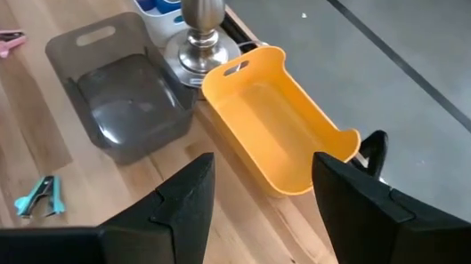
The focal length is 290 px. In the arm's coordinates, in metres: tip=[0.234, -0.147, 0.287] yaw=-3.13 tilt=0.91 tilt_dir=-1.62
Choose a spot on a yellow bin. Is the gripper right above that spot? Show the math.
Yellow bin: at (272, 132)
Where the gripper would land: (229, 251)
Offset right in the image ≈ 0.062 m
Offset up in the image ≈ 0.171 m
Image right, in the arm's axes = (cos(yaw), sin(yaw)) = (cos(-3.13), sin(-3.13)) = (-1.000, -0.012)
Image up, in the arm's axes = (-sin(yaw), cos(yaw)) = (0.012, -1.000)
Move = offset right × image right + offset up × image up = 0.062 × (-1.000, -0.012) + 0.171 × (0.012, -1.000) = (-0.060, -0.172) m
New position = tip + move = (0.234, -0.147) + (-0.060, -0.172) = (0.174, -0.319) m
Length of the move = √((-0.060)² + (-0.172)²) = 0.182 m
Lined up (within 0.02 m)? 0.182 ≥ 0.02, so no
